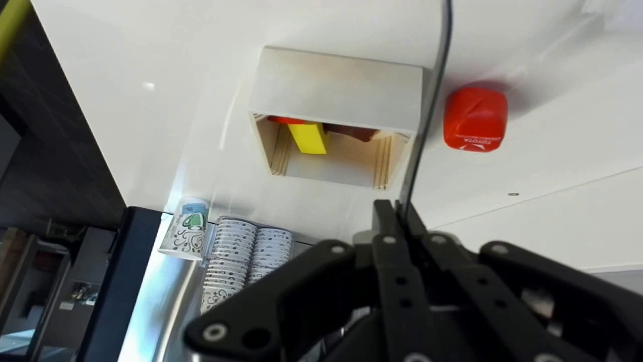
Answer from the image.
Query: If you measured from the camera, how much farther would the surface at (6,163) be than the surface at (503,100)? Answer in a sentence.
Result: The depth of the surface at (6,163) exceeds that of the surface at (503,100) by 95.6 inches.
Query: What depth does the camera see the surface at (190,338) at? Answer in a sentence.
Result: The estimated depth of the surface at (190,338) from the camera is 3.2 inches.
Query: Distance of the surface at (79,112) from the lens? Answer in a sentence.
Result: Relative to the camera, the surface at (79,112) sits at a depth of 95.8 inches.
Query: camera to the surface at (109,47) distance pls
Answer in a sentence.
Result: Measured from the camera, the surface at (109,47) is 13.4 inches away.
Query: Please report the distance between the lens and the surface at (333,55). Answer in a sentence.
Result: Measured from the camera, the surface at (333,55) is 12.1 inches away.
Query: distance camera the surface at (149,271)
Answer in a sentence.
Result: The camera is separated from the surface at (149,271) by 35.1 inches.
